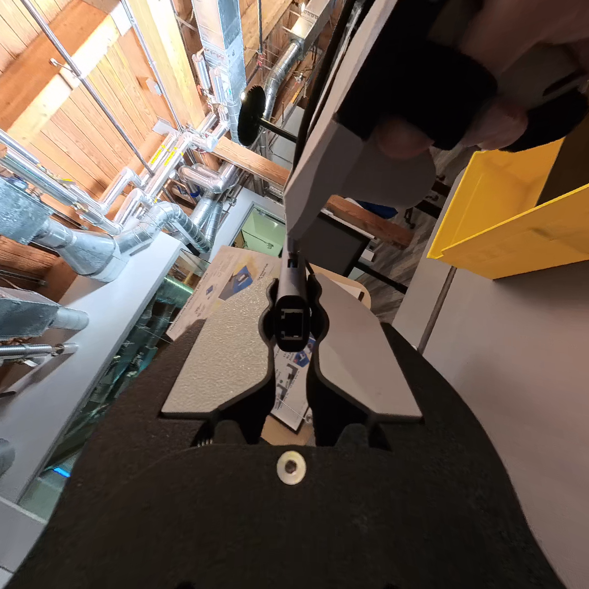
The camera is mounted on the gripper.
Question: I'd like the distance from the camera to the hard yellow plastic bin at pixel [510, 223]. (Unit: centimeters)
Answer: Around 25.7 cm.

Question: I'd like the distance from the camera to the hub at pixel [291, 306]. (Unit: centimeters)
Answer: Around 9.9 cm.

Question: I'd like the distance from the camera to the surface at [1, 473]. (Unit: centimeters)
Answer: Around 225.7 cm.

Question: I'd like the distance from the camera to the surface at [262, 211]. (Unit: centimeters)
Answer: Around 443.2 cm.

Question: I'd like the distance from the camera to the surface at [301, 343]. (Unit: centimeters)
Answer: Around 10.4 cm.

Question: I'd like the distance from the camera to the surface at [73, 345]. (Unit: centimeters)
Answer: Around 248.5 cm.

